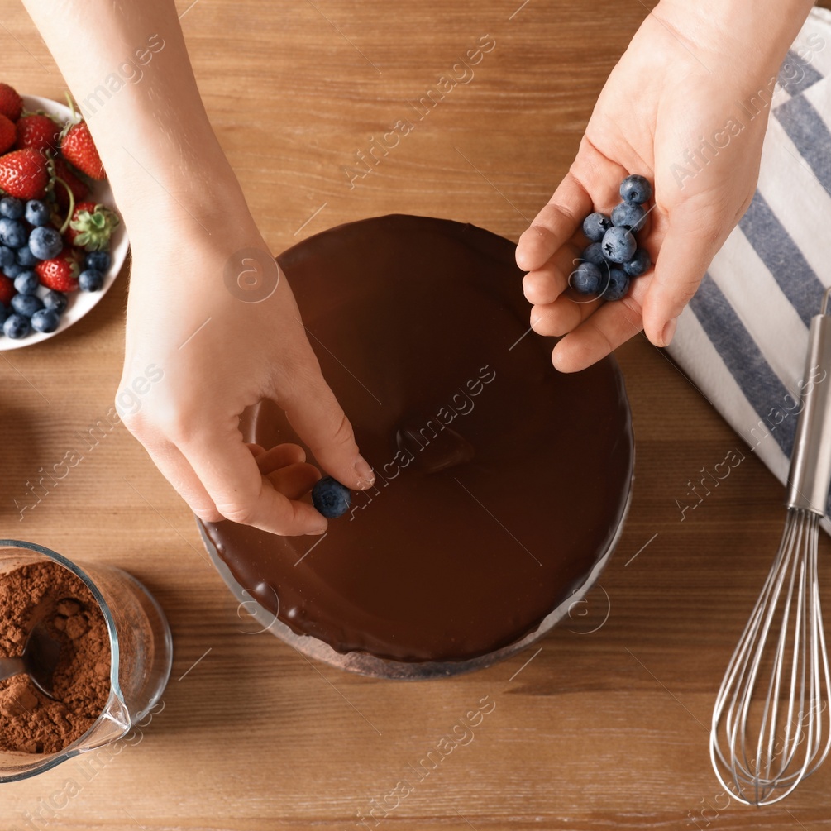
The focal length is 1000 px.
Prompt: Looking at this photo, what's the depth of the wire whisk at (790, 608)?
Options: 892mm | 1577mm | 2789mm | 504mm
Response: 504mm

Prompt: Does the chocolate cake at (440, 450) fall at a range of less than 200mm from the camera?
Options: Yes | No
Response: No

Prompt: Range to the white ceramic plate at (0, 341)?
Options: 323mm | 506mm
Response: 506mm

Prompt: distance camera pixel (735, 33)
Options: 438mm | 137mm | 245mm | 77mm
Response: 438mm

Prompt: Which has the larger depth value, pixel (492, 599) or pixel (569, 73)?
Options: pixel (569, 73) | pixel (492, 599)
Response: pixel (569, 73)

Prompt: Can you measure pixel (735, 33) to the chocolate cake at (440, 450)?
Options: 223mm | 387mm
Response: 223mm

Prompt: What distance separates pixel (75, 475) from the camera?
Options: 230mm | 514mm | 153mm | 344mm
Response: 514mm

